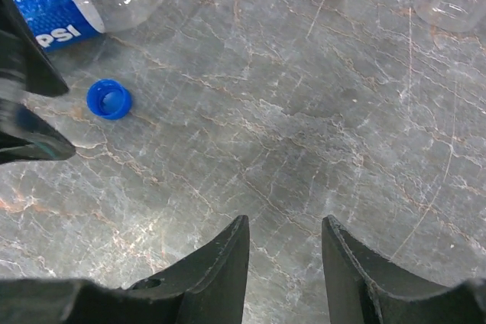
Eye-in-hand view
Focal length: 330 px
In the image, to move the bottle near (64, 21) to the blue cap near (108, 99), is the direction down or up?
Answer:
down
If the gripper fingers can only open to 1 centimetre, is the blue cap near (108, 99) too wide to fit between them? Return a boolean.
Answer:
true
